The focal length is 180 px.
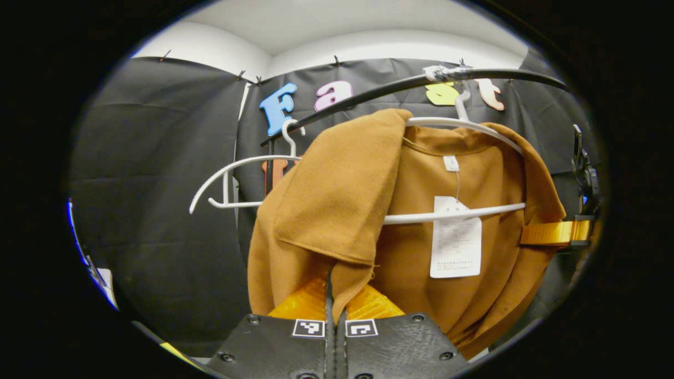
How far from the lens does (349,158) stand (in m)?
0.10

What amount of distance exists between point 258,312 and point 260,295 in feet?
0.07

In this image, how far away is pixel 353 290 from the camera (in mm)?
88

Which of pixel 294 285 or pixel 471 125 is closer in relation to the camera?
pixel 294 285

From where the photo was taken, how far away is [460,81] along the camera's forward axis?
0.402 ft

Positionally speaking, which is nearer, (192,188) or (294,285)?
(294,285)

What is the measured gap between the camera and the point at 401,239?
0.14 meters

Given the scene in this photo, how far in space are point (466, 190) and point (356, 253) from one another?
0.428 feet

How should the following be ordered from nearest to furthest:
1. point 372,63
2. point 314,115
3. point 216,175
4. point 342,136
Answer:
1. point 342,136
2. point 216,175
3. point 314,115
4. point 372,63

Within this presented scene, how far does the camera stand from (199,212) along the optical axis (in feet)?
2.06

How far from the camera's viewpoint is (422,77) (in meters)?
0.14

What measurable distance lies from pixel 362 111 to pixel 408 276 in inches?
30.33

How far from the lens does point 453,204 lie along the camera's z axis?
0.450 ft

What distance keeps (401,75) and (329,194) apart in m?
0.96

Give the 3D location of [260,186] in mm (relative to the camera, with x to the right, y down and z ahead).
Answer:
(-372, -19, 813)

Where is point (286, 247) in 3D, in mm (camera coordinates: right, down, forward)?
(-29, 38, 95)

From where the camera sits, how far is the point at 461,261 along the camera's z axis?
0.12 m

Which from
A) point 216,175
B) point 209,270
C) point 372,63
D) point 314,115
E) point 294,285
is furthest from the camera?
point 372,63

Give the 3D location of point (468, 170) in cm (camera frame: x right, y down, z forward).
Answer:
(12.9, -2.3, 14.0)

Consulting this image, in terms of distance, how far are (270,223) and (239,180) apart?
0.86 metres

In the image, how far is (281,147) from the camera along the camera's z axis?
0.82m
